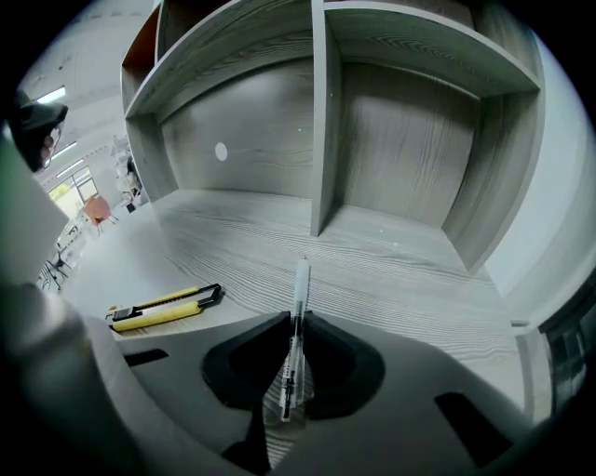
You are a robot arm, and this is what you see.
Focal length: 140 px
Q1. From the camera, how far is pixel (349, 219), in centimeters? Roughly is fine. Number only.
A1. 23

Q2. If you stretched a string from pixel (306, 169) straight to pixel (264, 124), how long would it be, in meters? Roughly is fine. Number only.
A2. 0.13

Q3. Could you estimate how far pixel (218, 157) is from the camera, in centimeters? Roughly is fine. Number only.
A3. 33

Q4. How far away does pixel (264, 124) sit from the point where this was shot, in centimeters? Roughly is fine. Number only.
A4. 24

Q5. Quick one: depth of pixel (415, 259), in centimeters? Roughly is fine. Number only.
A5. 15

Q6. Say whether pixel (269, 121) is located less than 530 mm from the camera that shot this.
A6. yes

